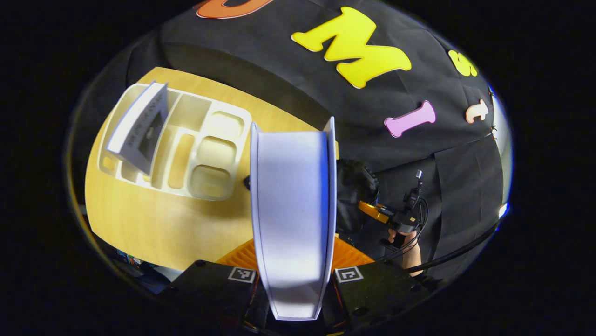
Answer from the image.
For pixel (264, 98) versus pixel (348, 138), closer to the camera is pixel (264, 98).
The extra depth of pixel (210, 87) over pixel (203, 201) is 5.7 centimeters.
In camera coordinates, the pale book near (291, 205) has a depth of 7.6 centimeters.
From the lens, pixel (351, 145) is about 89.2 centimeters away.
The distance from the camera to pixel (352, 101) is 52.3 centimeters.
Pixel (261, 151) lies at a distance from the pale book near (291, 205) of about 3.7 centimeters.
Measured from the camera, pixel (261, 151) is 8.0 centimeters away.
